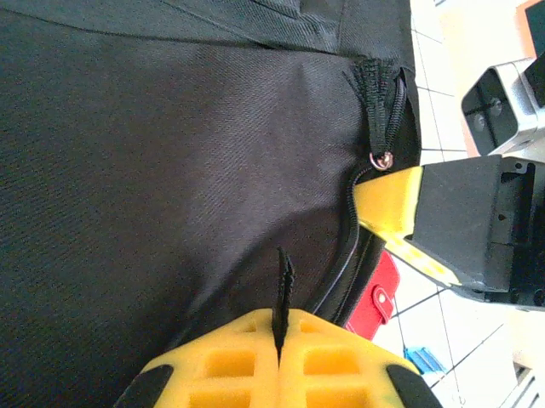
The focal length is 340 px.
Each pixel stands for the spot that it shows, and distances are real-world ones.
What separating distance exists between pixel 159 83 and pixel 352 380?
12.1cm

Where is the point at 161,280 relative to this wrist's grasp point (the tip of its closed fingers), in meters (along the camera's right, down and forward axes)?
(-0.038, -0.009, 0.019)

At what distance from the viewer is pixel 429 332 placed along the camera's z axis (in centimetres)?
42.5

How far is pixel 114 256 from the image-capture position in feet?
0.35

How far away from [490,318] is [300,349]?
601 mm

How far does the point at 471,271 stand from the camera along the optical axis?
143 mm

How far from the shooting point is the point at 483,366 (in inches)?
19.57

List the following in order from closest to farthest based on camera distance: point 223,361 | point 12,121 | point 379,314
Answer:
1. point 223,361
2. point 12,121
3. point 379,314

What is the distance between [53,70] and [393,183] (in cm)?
14.3

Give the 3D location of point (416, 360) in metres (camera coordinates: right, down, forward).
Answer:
(0.167, 0.177, 0.382)

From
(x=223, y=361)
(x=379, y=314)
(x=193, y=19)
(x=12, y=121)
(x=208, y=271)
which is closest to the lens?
(x=223, y=361)

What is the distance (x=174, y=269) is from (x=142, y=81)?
0.07 meters

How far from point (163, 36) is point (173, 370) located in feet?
0.42

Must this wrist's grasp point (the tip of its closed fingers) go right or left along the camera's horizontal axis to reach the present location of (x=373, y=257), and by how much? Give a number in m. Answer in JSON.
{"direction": "right", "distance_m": 0.051}

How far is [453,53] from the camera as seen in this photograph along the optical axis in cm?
65.7

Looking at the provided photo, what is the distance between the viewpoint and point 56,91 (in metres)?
0.11

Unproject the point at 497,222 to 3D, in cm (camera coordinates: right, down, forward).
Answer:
(10.1, 0.7, 14.8)

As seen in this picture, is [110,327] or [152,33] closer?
[110,327]

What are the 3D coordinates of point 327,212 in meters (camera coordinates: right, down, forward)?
(0.028, 0.003, 0.168)

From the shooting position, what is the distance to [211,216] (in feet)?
0.42

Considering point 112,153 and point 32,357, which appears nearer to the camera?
point 32,357

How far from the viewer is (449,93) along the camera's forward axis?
58.6cm

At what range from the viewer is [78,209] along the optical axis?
10.3 centimetres

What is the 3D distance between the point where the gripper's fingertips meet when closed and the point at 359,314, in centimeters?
26.7

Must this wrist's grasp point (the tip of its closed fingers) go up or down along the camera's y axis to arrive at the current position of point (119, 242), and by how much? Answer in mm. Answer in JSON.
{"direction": "up", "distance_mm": 22}

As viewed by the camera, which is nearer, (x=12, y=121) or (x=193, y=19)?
(x=12, y=121)

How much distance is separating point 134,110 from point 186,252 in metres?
0.05
